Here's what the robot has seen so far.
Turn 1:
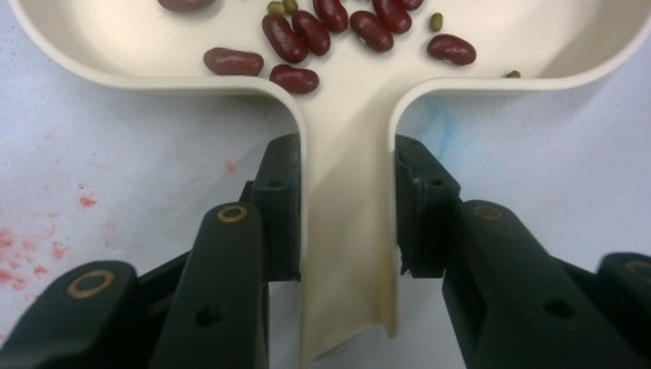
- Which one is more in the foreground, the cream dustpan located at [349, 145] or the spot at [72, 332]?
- The spot at [72, 332].
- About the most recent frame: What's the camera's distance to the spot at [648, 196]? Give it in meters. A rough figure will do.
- 0.12 metres.
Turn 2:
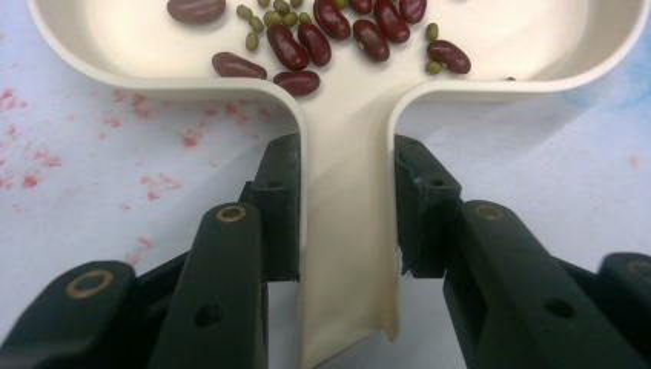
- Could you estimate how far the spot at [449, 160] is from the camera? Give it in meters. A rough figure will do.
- 0.11 metres.
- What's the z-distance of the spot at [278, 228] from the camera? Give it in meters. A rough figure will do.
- 0.06 metres.
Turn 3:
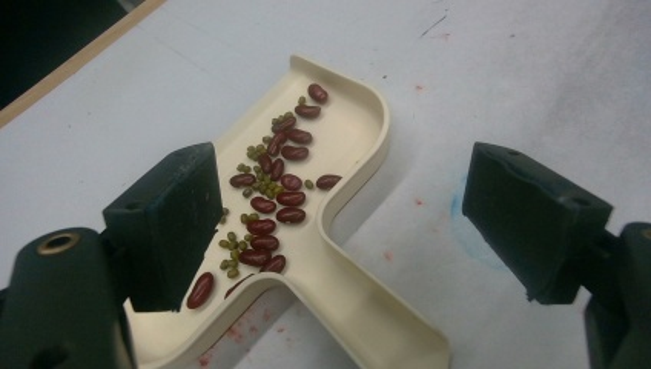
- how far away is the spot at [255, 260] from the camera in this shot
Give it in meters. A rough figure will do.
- 0.16 metres.
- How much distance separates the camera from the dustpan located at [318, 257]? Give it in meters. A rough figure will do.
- 0.15 metres.
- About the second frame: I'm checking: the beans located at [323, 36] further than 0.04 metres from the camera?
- Yes.
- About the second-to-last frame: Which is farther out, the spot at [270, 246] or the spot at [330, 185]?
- The spot at [330, 185].
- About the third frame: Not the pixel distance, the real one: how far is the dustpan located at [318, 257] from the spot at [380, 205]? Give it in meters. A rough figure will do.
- 0.04 metres.
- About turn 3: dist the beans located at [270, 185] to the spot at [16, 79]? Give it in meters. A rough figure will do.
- 1.85 metres.
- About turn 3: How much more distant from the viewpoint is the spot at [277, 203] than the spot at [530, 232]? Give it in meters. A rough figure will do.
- 0.10 metres.
